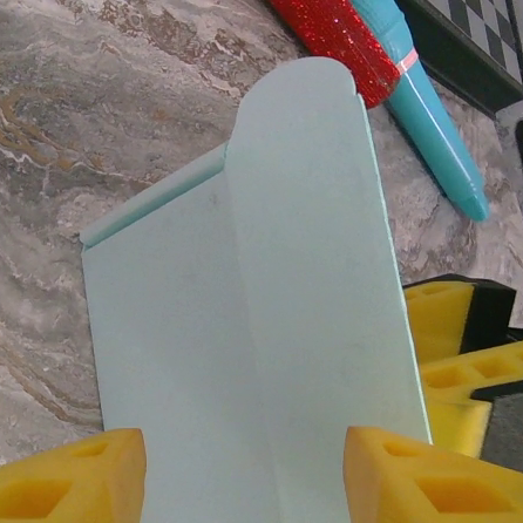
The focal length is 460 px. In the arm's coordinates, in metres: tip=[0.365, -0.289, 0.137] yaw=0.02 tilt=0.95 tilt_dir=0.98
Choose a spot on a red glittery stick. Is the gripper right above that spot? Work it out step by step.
Red glittery stick: at (328, 26)
Where the gripper would land: (57, 436)
Gap right in the image: about 0.138 m
Gap up in the image: about 0.258 m
Image right, in the arm's axes = (cos(yaw), sin(yaw)) = (cos(0.02), sin(0.02)) = (1.000, 0.020)
Image up, in the arm's axes = (-sin(yaw), cos(yaw)) = (-0.020, 1.000)
Move = gap right * image right + gap up * image up = 0.138 * (1.000, 0.020) + 0.258 * (-0.020, 1.000) = (0.133, 0.261) m
Target = tip + move = (0.365, -0.289) + (0.133, 0.261) = (0.498, -0.028) m
Distance to move = sqrt(0.133^2 + 0.261^2) = 0.293 m
Lined up (within 0.02 m)? 0.293 >= 0.02, so no
